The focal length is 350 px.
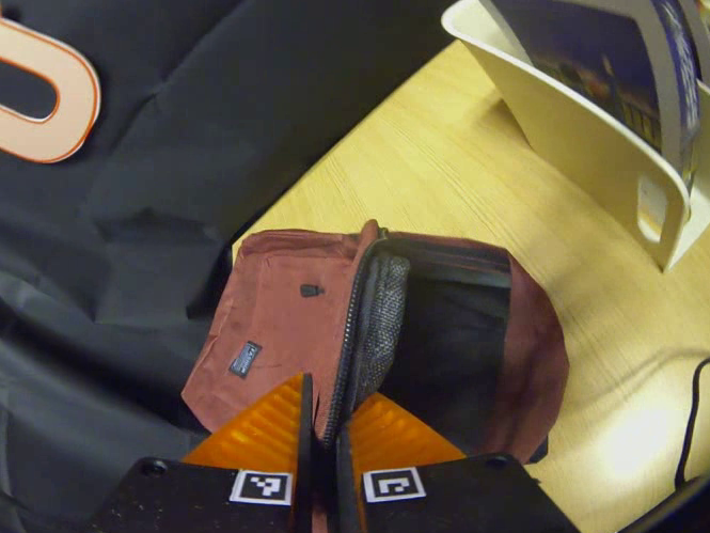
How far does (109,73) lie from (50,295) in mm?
551

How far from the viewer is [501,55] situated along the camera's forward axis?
0.197m

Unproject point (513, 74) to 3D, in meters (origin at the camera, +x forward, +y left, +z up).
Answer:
(0.213, -0.135, 0.168)

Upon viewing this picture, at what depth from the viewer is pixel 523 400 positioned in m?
0.245

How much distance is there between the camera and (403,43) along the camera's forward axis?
0.484 m

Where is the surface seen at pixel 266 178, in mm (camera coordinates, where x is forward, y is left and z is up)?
(626, 170, 193)

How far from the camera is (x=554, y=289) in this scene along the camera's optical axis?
29.1 cm

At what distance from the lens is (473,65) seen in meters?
0.465

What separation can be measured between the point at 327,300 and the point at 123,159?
460 mm

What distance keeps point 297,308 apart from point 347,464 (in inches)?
12.68

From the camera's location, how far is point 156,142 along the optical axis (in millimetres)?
466

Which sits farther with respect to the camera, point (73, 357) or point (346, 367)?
point (73, 357)

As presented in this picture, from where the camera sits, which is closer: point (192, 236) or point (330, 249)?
point (330, 249)

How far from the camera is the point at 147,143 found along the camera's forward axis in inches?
18.20

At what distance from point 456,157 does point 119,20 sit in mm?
526

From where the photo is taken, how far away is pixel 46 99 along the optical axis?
1.006ft

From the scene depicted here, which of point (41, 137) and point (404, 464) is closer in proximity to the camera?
point (404, 464)
